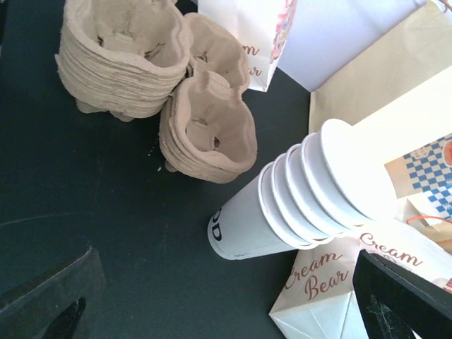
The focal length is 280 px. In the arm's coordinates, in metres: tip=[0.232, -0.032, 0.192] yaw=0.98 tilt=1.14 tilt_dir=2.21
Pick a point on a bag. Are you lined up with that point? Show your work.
Bag: at (261, 24)
Spot straight below the gripper: (95, 314)
Error right in the picture ~ 0.089 m
Error up in the picture ~ 0.334 m
Picture right, in the arm's axes = (cos(yaw), sin(yaw)) = (cos(0.98), sin(0.98)) = (0.557, 0.830)
Picture up, in the arm's axes = (-sin(yaw), cos(yaw)) = (-0.830, 0.557)
Move = error right * picture right + error up * picture up = 0.089 * (0.557, 0.830) + 0.334 * (-0.830, 0.557) = (-0.228, 0.260) m
Target = tip + move = (0.232, -0.032) + (-0.228, 0.260) = (0.004, 0.228) m
Distance to move = sqrt((-0.228)**2 + 0.260**2) = 0.346 m
Lined up (within 0.02 m)? 0.346 >= 0.02, so no
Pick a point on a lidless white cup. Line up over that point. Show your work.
Lidless white cup: at (300, 225)
Spot straight below the gripper: (95, 314)
Error right in the picture ~ 0.111 m
Error up in the picture ~ 0.061 m
Picture right, in the arm's axes = (cos(yaw), sin(yaw)) = (cos(0.98), sin(0.98)) = (0.557, 0.830)
Picture up, in the arm's axes = (-sin(yaw), cos(yaw)) = (-0.830, 0.557)
Move = error right * picture right + error up * picture up = 0.111 * (0.557, 0.830) + 0.061 * (-0.830, 0.557) = (0.011, 0.126) m
Target = tip + move = (0.232, -0.032) + (0.011, 0.126) = (0.243, 0.094) m
Distance to move = sqrt(0.011**2 + 0.126**2) = 0.126 m
Already lined up (within 0.02 m)? 0.126 >= 0.02, so no
